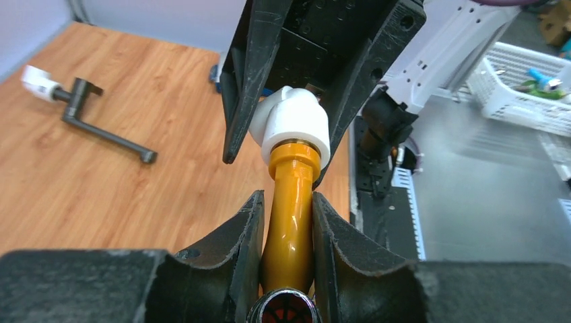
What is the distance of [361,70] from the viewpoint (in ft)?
0.58

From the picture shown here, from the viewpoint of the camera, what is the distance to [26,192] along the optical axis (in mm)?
446

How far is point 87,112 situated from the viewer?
21.90 inches

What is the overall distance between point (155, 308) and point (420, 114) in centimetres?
78.2

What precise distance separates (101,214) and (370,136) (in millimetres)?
478

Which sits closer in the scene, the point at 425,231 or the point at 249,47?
the point at 249,47

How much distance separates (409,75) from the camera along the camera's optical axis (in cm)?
46.2

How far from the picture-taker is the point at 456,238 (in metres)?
0.52

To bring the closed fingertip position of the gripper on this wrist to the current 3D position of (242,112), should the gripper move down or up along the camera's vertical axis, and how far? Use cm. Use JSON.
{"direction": "up", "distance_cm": 4.6}

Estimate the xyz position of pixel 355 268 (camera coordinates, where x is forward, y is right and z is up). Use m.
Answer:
(0.061, 0.014, -0.022)

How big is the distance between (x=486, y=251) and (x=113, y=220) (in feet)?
2.07

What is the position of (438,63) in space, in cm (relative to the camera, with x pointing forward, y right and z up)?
(43.6, 22.3, 15.2)

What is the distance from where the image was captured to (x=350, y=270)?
0.210 ft

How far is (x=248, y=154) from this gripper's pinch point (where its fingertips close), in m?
0.42

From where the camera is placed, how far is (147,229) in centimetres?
44.3

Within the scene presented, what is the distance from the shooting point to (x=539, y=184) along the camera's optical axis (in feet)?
2.11

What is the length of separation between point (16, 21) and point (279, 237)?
2.688 ft

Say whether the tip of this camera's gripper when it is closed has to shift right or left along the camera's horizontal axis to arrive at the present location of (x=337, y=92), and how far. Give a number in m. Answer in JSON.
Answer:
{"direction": "right", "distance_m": 0.032}

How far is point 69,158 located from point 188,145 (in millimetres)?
196

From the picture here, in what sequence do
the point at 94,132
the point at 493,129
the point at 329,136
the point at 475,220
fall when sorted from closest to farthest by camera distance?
the point at 329,136, the point at 94,132, the point at 475,220, the point at 493,129

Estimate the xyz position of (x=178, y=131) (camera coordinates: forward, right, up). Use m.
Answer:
(0.566, -0.220, 0.064)

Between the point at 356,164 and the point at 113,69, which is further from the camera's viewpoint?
the point at 113,69

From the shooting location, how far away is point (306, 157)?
147 millimetres

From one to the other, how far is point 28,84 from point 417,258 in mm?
730

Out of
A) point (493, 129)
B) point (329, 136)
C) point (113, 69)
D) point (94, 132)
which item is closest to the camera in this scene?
point (329, 136)

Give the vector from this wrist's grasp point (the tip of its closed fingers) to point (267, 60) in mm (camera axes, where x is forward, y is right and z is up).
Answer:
(12, -11, 75)

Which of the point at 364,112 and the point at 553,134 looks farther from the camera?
the point at 553,134
